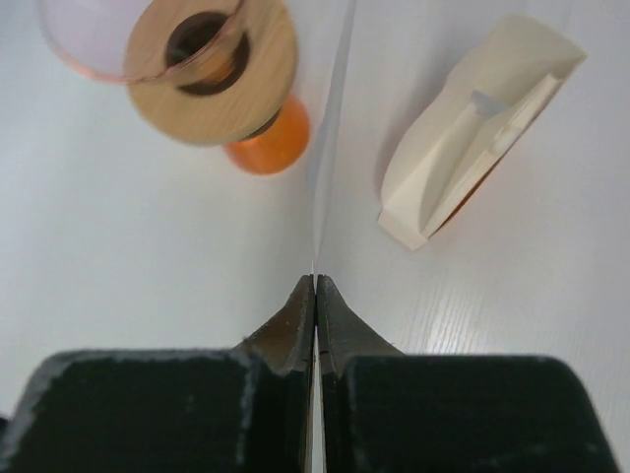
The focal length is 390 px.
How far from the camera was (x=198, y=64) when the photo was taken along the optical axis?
221 mm

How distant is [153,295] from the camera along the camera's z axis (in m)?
0.39

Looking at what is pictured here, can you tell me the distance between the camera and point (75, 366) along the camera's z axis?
3.3 cm

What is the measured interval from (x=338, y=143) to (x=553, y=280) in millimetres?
230

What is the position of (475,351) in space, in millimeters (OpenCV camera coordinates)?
(137, 98, 335)

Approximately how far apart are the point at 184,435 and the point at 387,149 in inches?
14.15

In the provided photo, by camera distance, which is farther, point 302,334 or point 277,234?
point 277,234

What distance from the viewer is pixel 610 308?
321 millimetres

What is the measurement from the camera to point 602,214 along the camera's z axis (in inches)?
12.99

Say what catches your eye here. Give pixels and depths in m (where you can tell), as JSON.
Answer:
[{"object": "orange beaker", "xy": [268, 138]}, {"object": "ring", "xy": [251, 80]}, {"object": "coffee filter", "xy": [332, 148], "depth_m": 0.376}]

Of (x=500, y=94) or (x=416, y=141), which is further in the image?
(x=416, y=141)

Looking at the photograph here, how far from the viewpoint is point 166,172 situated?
400 mm

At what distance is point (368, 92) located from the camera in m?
0.38

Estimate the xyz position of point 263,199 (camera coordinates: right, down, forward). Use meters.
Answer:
(-0.055, -0.039, 0.380)

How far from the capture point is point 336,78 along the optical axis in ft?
1.25

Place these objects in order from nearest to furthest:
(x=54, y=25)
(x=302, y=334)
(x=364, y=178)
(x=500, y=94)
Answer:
(x=302, y=334)
(x=54, y=25)
(x=500, y=94)
(x=364, y=178)

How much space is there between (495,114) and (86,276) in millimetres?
431

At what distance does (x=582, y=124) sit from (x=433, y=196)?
147 mm
